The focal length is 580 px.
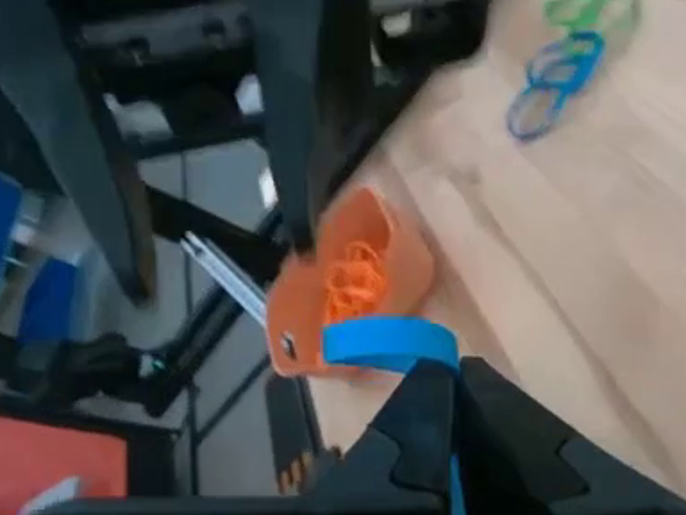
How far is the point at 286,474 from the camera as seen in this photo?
195.6 cm

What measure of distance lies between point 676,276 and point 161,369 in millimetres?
621

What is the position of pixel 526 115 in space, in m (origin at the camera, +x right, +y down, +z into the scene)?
(0.142, -0.110, 0.438)

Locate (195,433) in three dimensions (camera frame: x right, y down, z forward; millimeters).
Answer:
(-643, 783, 2617)

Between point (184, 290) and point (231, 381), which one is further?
point (184, 290)

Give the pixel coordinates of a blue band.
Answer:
(388, 340)

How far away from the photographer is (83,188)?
0.376 ft

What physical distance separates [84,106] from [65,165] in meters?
0.014

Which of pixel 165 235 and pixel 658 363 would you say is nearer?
pixel 658 363

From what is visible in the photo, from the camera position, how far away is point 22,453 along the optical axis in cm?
215.0

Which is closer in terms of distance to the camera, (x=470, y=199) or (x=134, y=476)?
(x=470, y=199)

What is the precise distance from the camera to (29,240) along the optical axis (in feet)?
13.159

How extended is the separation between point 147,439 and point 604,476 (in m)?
2.826

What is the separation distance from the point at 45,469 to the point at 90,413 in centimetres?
48.1

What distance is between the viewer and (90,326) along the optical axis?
373.0cm

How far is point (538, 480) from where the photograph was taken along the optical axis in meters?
0.060

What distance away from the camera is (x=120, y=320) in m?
3.650

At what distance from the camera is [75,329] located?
366.7 cm
